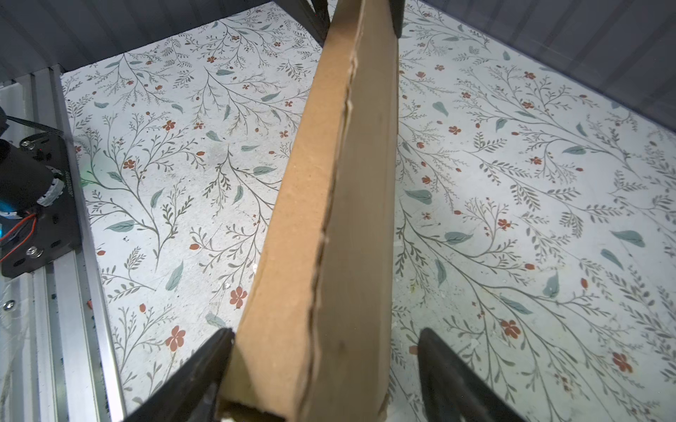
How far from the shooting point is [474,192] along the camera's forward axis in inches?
11.62

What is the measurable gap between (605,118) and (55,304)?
0.730m

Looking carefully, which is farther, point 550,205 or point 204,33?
point 204,33

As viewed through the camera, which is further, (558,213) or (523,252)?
(558,213)

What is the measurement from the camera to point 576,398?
198 mm

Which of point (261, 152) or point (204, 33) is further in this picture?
point (204, 33)

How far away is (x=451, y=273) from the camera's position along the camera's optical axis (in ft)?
0.817

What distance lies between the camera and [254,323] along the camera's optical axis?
0.278 feet

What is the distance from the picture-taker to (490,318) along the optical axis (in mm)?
228

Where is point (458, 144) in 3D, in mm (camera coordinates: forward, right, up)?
(333, 187, 79)

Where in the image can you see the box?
(329, 219)

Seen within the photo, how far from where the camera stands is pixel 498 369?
0.685ft

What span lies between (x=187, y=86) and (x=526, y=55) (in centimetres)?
60.2

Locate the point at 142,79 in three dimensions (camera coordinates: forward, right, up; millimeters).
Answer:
(419, -322, 208)

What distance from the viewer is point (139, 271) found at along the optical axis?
258 mm

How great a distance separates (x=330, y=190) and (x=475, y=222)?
252 millimetres

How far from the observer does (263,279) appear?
0.092m

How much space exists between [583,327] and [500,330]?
77 millimetres
